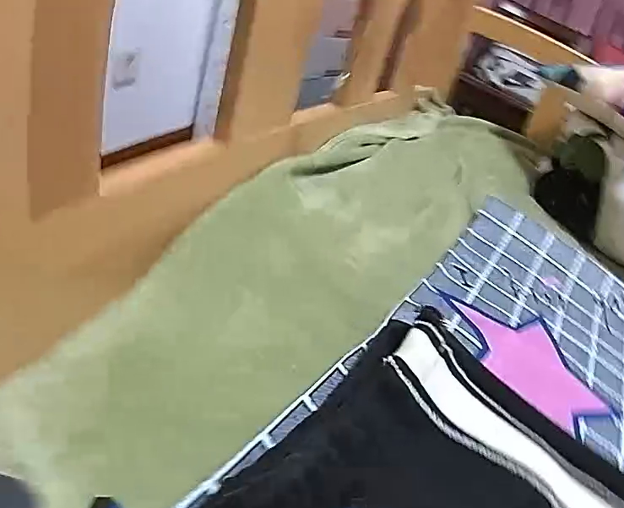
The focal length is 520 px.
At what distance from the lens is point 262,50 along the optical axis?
37.7cm

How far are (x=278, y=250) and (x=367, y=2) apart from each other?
339 mm

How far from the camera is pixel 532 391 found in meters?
0.34

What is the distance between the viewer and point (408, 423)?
0.25 metres

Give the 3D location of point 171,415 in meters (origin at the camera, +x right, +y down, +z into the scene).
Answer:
(-0.063, 0.072, 0.221)

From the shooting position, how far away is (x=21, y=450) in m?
0.18

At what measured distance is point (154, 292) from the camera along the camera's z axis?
0.941 feet

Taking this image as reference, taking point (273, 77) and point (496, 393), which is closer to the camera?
point (496, 393)

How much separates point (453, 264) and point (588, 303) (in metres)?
0.18

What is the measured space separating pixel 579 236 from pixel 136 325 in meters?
0.66

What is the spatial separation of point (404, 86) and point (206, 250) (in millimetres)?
610

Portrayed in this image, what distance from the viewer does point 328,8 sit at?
44.9 cm

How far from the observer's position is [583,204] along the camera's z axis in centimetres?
68.3

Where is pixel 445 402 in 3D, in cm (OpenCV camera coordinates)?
(7.4, 7.8, 27.0)

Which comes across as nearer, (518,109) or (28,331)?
(28,331)

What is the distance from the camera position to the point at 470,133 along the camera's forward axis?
914 mm

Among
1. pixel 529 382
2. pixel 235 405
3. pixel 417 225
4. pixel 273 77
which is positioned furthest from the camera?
pixel 417 225

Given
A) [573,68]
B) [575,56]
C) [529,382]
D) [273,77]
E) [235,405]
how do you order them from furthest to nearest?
[575,56]
[573,68]
[273,77]
[529,382]
[235,405]

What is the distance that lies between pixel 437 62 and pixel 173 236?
2.631 ft

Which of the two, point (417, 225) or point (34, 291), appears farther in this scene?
point (417, 225)

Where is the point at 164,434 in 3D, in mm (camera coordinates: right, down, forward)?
(-64, 78, 210)

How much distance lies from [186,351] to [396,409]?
0.11 m

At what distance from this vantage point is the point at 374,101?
70.7 centimetres
